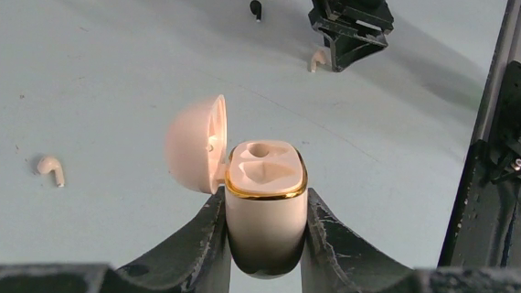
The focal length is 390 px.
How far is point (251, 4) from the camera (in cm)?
50.5
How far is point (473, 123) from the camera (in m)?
0.515
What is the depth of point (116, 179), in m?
0.375
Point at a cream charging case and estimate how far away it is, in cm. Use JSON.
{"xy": [261, 173], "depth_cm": 10.4}
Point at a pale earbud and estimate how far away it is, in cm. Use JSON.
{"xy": [49, 165], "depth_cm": 36.1}
